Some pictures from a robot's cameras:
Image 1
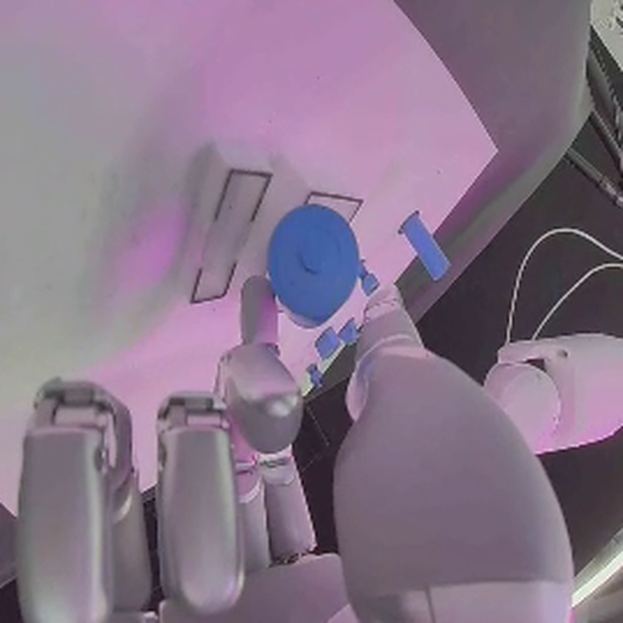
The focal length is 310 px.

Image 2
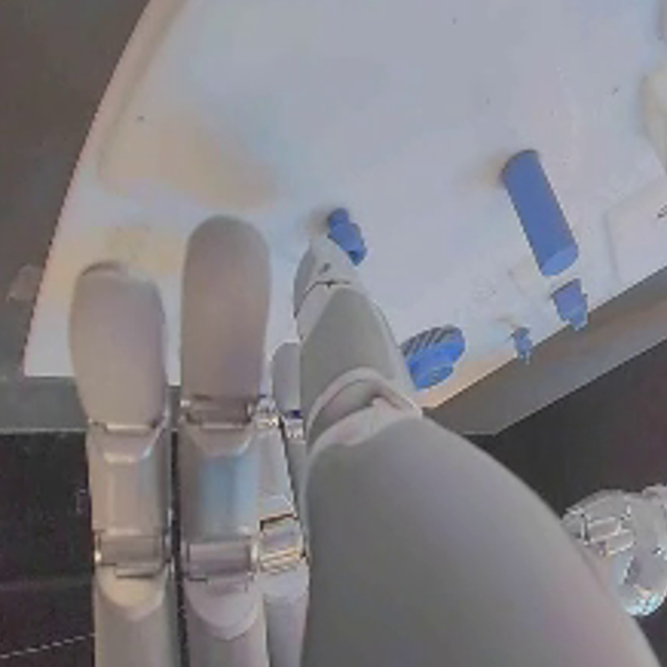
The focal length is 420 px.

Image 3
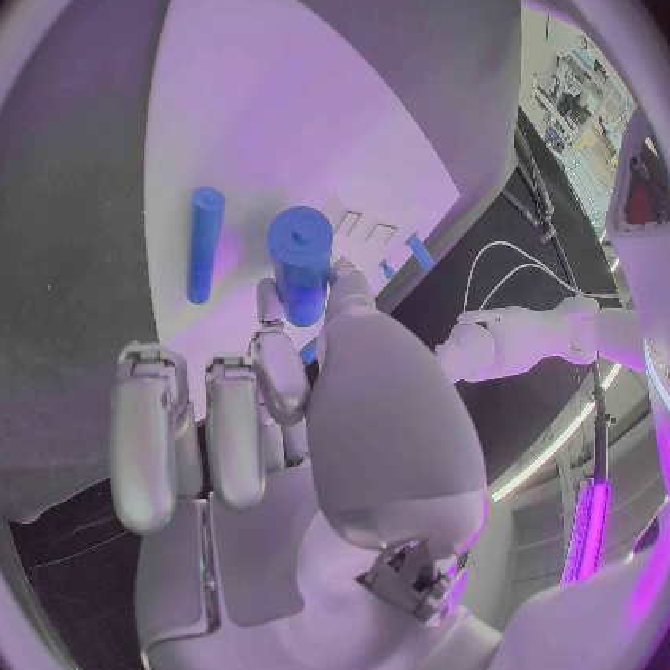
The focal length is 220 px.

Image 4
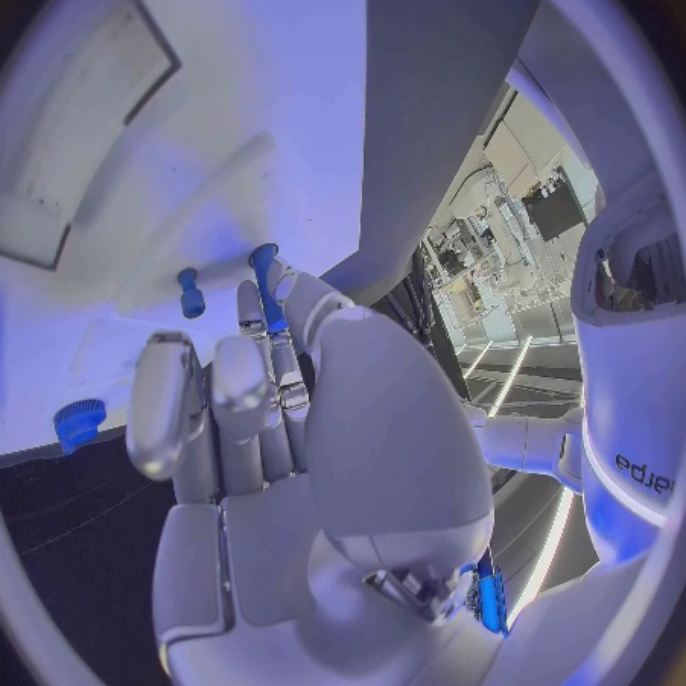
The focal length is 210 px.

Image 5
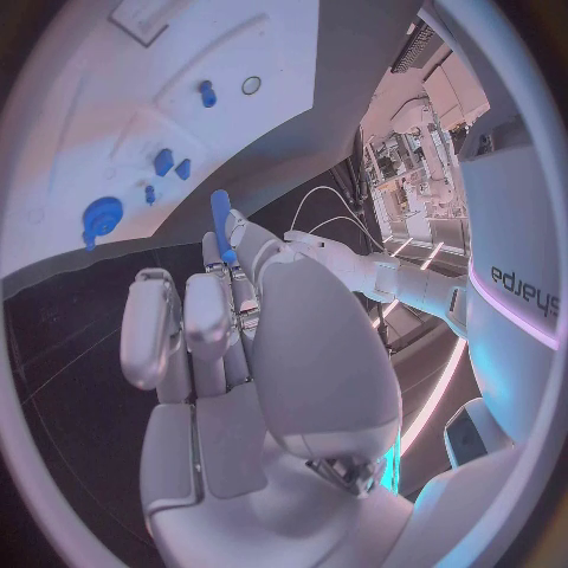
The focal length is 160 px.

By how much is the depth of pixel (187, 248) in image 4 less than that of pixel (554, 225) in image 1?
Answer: 479 mm
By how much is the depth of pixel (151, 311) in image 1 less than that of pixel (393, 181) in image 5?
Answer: 2301 mm
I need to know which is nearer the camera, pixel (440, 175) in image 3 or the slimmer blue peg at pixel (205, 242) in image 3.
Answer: The slimmer blue peg at pixel (205, 242) in image 3
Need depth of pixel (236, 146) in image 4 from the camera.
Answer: 62 mm
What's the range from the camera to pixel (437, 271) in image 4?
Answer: 3085 mm
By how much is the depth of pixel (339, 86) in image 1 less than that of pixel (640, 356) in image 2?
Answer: 533 mm
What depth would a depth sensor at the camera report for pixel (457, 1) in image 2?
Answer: 101 mm
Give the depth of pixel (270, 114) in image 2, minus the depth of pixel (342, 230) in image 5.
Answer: -538 mm
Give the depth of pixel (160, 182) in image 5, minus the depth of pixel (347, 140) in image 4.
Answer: 85 mm
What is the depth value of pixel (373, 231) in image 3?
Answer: 169 mm
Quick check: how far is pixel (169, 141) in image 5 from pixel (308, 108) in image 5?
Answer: 210 mm
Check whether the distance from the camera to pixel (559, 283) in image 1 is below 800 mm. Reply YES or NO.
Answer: YES
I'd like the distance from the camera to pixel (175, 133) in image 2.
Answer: 111 mm
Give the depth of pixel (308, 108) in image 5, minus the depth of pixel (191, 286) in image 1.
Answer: 73 mm
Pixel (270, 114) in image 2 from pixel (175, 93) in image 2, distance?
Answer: 27 mm
